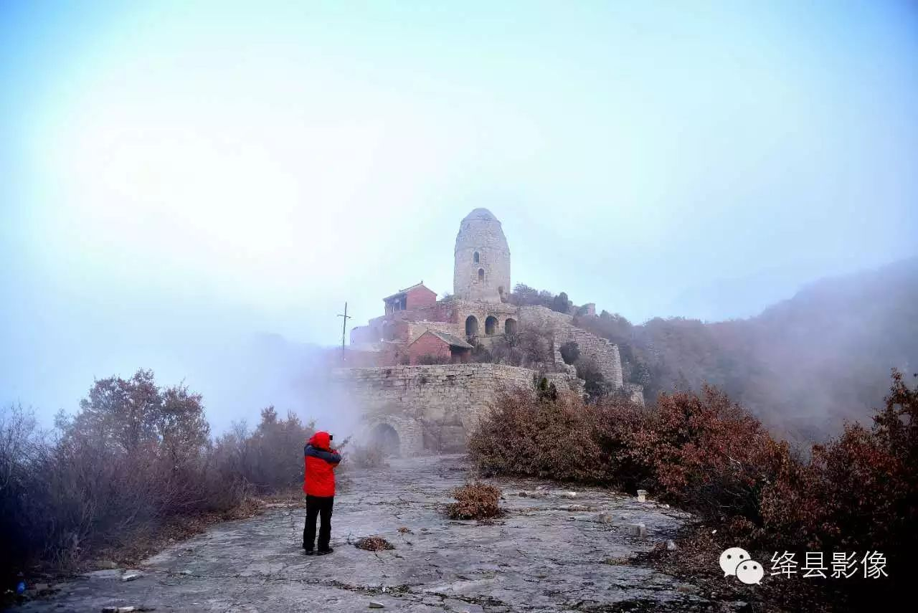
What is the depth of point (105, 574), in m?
4.586
